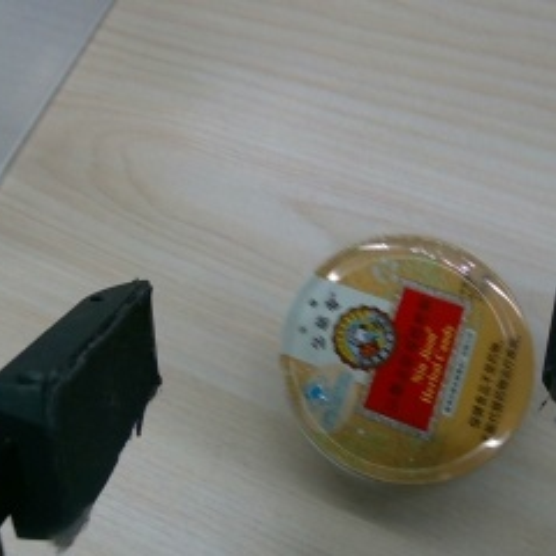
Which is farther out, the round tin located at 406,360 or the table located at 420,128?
The table.

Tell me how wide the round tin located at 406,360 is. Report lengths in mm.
69 mm.

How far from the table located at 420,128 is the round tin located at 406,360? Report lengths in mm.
94 mm.

